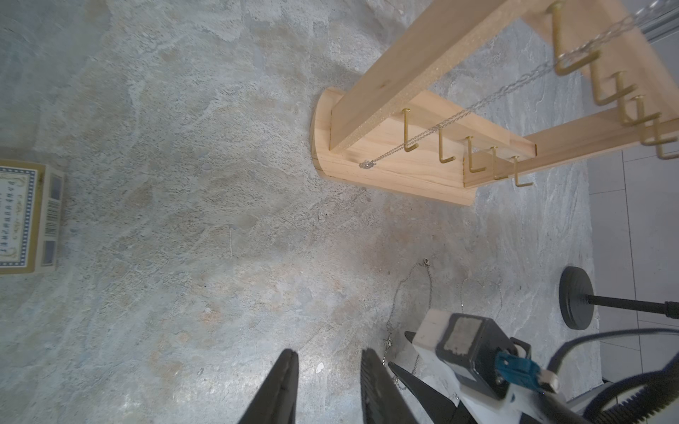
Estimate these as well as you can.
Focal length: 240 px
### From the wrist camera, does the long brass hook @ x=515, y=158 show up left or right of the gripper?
It's right for the long brass hook @ x=515, y=158.

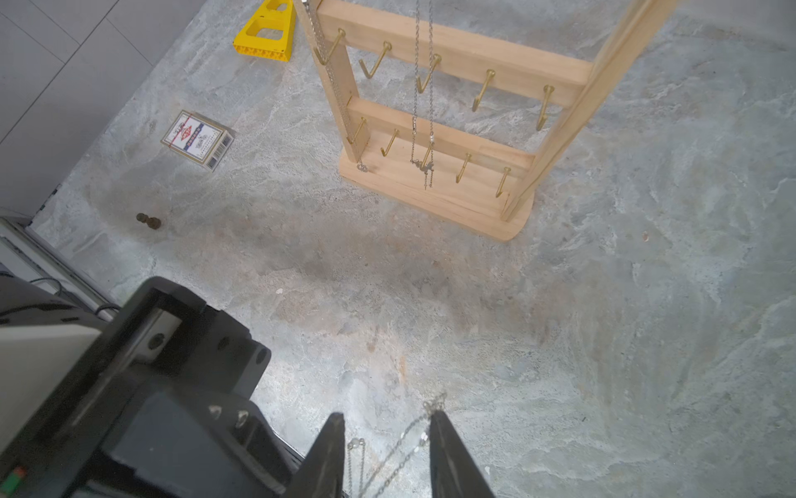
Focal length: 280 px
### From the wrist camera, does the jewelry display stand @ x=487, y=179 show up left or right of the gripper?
It's right for the jewelry display stand @ x=487, y=179.

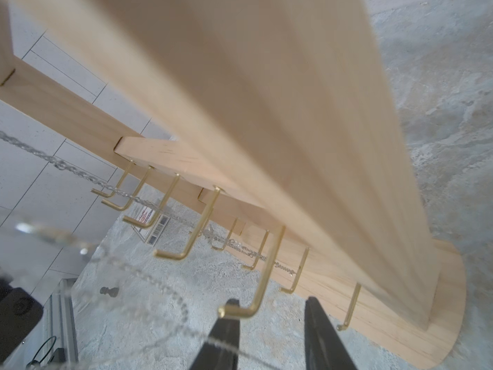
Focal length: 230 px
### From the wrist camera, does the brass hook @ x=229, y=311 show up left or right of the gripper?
It's left for the brass hook @ x=229, y=311.

